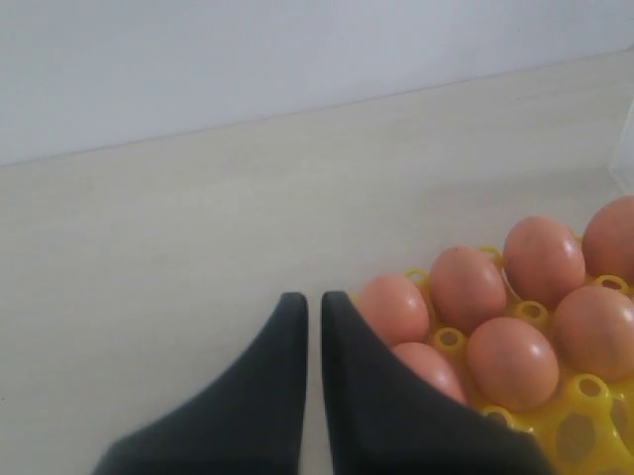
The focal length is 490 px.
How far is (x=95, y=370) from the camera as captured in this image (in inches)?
11.02

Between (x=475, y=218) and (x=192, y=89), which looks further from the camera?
(x=192, y=89)

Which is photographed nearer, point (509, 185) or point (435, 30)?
point (509, 185)

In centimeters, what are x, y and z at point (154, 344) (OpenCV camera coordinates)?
(-9.4, 7.6, 28.7)

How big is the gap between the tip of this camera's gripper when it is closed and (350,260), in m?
0.202

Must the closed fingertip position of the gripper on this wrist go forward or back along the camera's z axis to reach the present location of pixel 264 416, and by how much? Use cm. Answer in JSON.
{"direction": "back", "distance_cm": 5.6}

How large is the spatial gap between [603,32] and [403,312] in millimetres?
457

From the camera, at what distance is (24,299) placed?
0.338m

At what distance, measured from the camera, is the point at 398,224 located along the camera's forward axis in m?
0.341

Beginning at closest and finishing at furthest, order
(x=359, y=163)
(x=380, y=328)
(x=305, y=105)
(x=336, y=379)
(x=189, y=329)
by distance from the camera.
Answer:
(x=336, y=379)
(x=380, y=328)
(x=189, y=329)
(x=359, y=163)
(x=305, y=105)

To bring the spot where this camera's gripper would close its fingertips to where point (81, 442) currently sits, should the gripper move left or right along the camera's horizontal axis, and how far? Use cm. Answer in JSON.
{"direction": "left", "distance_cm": 11.8}

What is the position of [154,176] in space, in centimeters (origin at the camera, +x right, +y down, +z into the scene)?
(-14.4, -3.5, 43.7)

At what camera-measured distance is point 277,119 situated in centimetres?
49.1

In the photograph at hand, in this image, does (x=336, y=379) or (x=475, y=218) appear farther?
(x=475, y=218)

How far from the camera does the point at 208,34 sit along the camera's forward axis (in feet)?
1.473

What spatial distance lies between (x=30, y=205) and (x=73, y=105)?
0.348 feet

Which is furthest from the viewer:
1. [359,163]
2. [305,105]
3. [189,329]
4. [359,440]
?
[305,105]

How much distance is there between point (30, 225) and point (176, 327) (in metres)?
0.198

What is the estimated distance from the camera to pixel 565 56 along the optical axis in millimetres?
513

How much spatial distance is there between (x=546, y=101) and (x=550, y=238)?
28.6 cm

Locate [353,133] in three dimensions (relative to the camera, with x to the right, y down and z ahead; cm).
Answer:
(3.5, -7.6, 44.7)

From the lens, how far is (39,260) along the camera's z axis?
369 millimetres

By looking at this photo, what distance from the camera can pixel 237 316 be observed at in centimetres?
29.6

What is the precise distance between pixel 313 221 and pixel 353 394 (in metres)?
0.288

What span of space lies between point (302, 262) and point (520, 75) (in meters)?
0.312

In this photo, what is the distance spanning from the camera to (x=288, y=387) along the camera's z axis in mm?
74

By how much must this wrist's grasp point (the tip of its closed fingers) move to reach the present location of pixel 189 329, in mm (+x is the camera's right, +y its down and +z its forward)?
(-77, 36, 174)
